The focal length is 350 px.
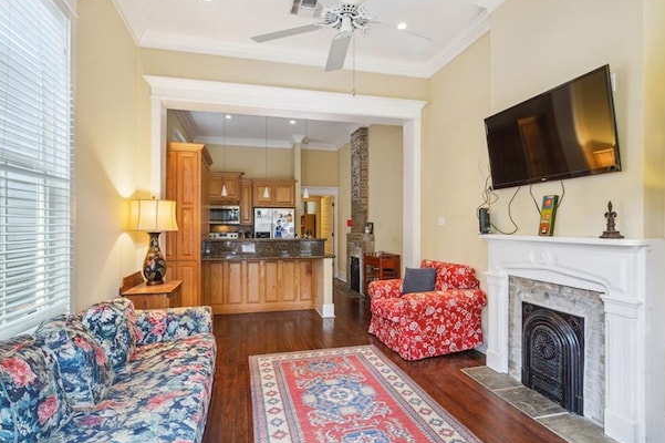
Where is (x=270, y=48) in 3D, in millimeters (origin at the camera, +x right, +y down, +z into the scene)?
(-728, -2031, 4073)

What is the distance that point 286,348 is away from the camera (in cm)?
382

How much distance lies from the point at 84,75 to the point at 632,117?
3.70 m

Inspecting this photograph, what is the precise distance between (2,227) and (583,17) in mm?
3812

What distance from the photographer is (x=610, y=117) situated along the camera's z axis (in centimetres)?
224

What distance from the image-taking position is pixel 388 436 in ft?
7.28

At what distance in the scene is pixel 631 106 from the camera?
221 cm

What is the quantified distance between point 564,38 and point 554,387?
104 inches

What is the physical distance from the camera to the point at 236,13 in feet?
11.3

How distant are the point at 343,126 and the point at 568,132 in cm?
509

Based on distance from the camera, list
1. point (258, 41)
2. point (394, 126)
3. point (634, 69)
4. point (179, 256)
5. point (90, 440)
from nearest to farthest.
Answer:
point (90, 440) < point (634, 69) < point (258, 41) < point (179, 256) < point (394, 126)

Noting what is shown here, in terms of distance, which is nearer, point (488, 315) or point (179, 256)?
point (488, 315)

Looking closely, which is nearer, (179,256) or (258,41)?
(258,41)

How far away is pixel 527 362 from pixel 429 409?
102 centimetres

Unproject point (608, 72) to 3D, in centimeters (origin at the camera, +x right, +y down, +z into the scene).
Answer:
(173, -94, 222)

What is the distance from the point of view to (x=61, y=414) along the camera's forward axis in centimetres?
156

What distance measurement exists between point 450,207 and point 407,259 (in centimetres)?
101

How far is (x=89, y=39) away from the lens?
101 inches

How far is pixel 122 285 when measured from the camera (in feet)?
10.7

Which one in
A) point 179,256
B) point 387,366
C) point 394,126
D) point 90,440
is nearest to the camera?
point 90,440

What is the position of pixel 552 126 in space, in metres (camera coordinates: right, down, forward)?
(1.64, -0.71, 2.63)

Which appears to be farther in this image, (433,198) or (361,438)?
(433,198)

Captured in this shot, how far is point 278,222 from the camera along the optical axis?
8.16 metres
